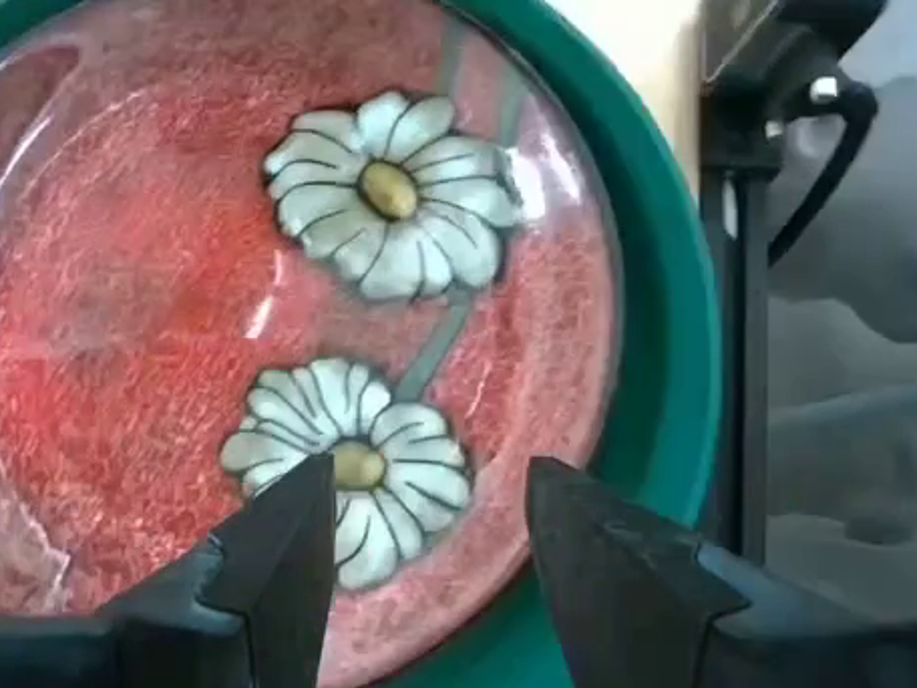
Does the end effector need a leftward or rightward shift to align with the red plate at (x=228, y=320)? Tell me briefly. It's left for the red plate at (x=228, y=320).
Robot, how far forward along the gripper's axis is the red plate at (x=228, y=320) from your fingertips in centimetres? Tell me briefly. 10 cm.
